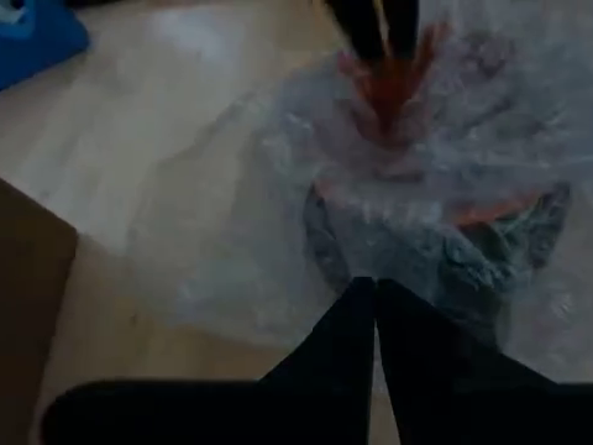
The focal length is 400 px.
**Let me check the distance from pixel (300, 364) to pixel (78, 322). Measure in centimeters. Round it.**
around 24 cm

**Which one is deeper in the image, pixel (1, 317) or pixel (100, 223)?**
pixel (100, 223)

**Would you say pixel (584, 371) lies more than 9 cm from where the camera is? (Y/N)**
Y

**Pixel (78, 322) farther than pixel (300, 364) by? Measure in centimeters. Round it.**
around 20 cm

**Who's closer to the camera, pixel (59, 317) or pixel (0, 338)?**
pixel (0, 338)

